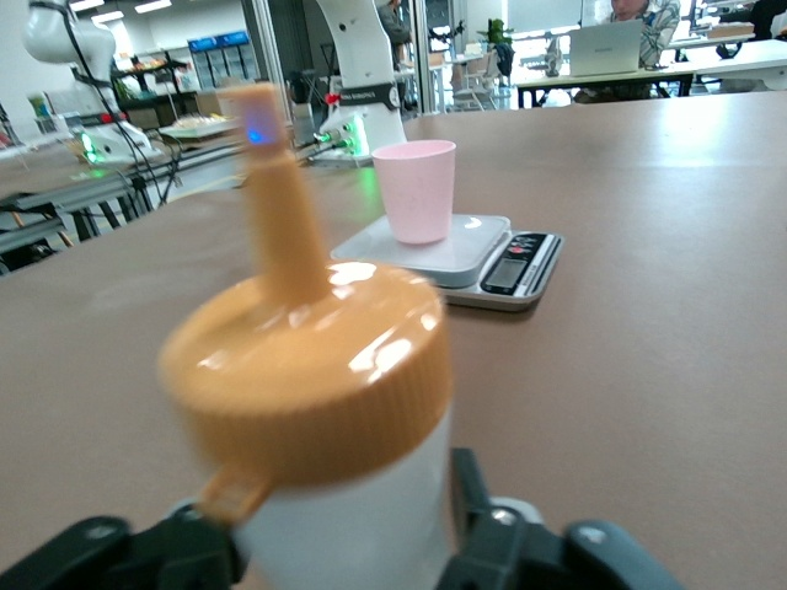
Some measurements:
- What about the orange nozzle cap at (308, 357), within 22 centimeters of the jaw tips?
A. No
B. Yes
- B. Yes
